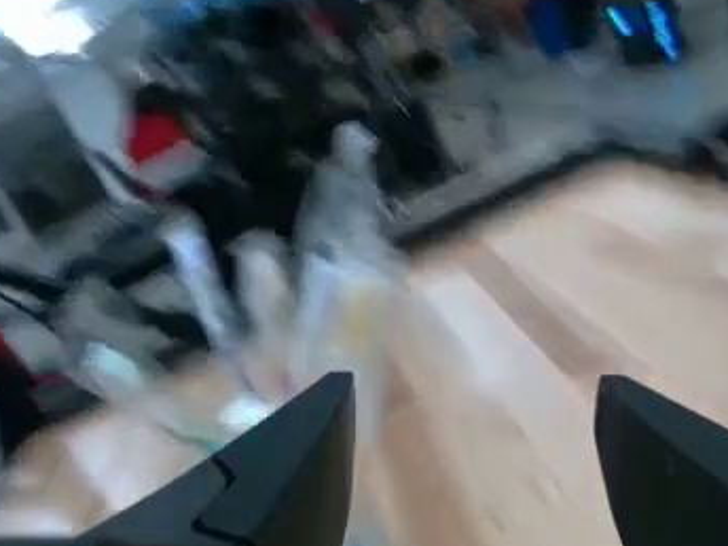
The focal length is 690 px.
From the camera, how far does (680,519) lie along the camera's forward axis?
76 mm

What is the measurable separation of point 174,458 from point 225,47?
0.33 m

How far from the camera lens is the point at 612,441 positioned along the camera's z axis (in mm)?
95

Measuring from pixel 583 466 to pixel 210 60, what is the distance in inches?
16.16

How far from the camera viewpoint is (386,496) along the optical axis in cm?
40.5

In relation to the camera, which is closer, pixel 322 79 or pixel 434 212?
pixel 322 79

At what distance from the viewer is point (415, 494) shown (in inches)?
15.45

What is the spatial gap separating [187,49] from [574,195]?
41.1 centimetres

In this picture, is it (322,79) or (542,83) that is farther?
(542,83)

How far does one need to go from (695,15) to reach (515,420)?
224.10 inches

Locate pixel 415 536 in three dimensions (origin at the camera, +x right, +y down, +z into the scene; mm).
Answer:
(28, 140, 362)

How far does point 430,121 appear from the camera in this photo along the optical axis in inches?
175.70

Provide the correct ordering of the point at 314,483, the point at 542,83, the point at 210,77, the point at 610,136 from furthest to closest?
the point at 542,83 > the point at 610,136 > the point at 210,77 > the point at 314,483

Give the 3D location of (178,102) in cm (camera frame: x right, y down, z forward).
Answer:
(-15.0, -13.9, 57.3)

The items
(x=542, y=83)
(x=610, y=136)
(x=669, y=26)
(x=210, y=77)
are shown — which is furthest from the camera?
(x=542, y=83)

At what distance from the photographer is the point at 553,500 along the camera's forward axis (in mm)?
341

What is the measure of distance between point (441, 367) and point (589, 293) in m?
0.13

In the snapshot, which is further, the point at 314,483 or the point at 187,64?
the point at 187,64

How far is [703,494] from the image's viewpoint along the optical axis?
0.231ft

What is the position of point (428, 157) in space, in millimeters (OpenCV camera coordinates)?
(426, -747, 4457)

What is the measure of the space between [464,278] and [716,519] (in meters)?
0.59

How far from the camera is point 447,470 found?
1.311ft

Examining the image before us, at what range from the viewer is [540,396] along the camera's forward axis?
1.392 feet
